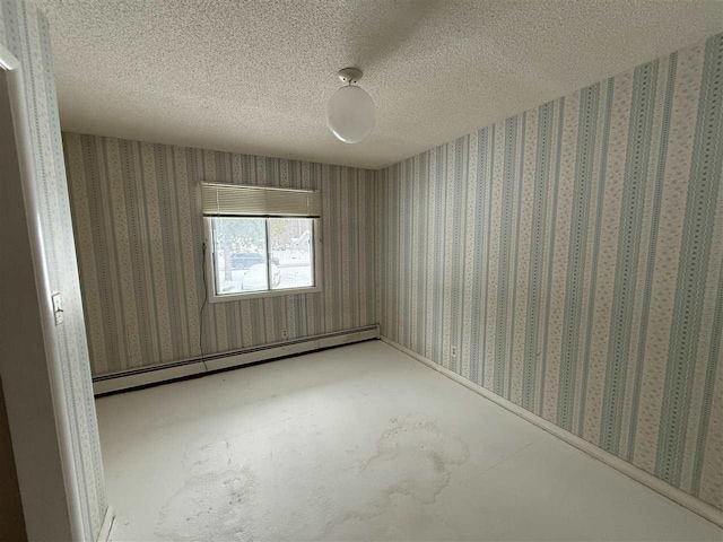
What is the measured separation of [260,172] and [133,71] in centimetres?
160

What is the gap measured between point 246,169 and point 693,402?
3.64 metres

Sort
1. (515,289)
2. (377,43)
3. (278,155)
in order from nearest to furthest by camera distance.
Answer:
1. (377,43)
2. (515,289)
3. (278,155)

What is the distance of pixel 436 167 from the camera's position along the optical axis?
2.90 m

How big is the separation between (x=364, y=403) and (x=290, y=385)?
2.44 ft

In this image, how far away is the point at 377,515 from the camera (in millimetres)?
1486

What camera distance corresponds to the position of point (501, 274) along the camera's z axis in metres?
2.37

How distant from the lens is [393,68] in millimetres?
1589

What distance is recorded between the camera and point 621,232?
5.53 ft

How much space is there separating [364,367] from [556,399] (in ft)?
5.61

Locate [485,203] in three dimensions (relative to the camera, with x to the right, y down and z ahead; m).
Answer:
(1.00, -0.54, 2.45)

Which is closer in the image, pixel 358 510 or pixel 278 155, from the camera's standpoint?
pixel 358 510

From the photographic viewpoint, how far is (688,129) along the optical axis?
1.44 m

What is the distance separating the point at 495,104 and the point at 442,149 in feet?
2.69

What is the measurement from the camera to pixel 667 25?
1.28 metres

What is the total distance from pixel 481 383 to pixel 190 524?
218 cm

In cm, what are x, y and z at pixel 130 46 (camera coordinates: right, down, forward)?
(-105, -102, 138)

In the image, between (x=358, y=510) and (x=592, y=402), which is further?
(x=592, y=402)

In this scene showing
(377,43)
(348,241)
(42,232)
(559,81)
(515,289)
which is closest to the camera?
(42,232)

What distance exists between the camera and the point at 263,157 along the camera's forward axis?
10.5ft

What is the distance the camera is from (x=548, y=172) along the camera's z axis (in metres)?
2.02

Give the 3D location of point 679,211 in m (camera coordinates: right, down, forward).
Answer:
(1.54, -0.29, 1.48)
